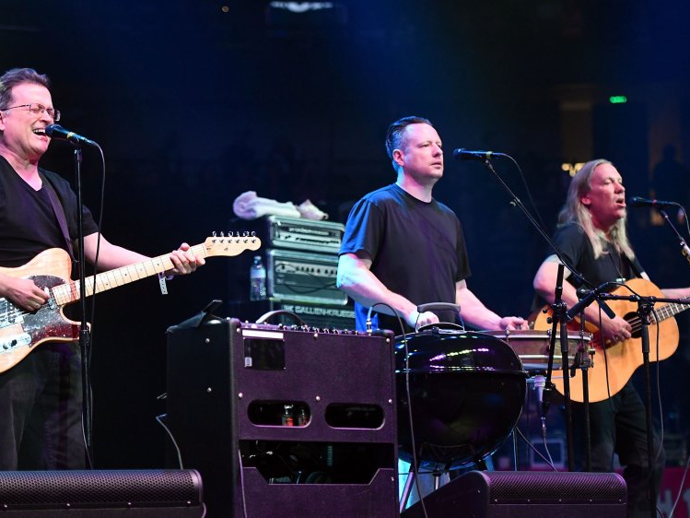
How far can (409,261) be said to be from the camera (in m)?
4.93

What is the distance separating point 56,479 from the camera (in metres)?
2.80

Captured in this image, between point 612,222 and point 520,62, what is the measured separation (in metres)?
4.32

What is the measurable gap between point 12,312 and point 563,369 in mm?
2231

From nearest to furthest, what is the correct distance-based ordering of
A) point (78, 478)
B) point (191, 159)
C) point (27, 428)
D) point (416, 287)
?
point (78, 478) < point (27, 428) < point (416, 287) < point (191, 159)

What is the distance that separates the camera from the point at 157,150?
9.40 m

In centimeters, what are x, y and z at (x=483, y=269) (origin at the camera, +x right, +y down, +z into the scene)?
(119, 9, 891)

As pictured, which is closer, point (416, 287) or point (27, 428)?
point (27, 428)

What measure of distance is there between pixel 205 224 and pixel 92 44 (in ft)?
8.03

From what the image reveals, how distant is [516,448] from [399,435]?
117 cm

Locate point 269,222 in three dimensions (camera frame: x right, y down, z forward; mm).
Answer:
(-485, -234, 6703)

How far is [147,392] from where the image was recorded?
706 cm

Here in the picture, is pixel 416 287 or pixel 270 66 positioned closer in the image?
pixel 416 287

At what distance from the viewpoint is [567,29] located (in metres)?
9.79

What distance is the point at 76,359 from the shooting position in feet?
14.0

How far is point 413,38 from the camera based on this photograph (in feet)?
31.2

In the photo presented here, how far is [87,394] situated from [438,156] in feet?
7.28

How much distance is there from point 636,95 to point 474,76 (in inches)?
65.5

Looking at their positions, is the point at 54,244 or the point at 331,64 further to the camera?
the point at 331,64

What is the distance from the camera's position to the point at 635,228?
31.1 ft

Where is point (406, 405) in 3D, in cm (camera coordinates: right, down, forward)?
(22, 51, 363)

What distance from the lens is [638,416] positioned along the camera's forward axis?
5407 mm

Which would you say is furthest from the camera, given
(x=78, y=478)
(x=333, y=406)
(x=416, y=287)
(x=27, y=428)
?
(x=416, y=287)
